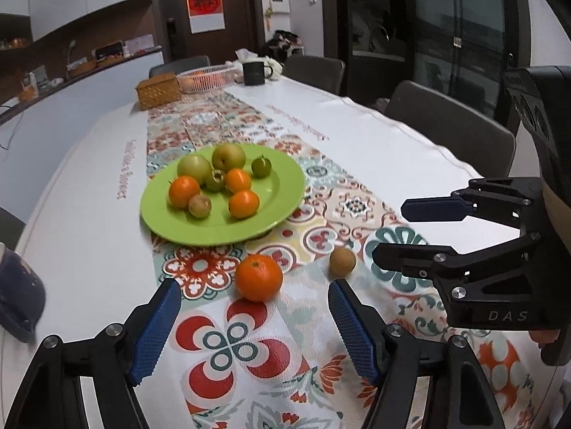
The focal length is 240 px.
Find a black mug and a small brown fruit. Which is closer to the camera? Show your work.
Black mug: at (254, 72), depth ≈ 79.6 cm
Small brown fruit: at (342, 261), depth ≈ 20.2 cm
Depths: 20.2 < 79.6
Closer: small brown fruit
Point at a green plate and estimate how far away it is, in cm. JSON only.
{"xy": [280, 190], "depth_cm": 29.7}
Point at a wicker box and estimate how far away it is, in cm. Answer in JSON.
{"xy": [158, 90], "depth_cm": 72.9}
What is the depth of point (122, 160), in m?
0.450
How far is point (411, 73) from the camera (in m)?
1.037
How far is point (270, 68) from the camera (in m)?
0.825
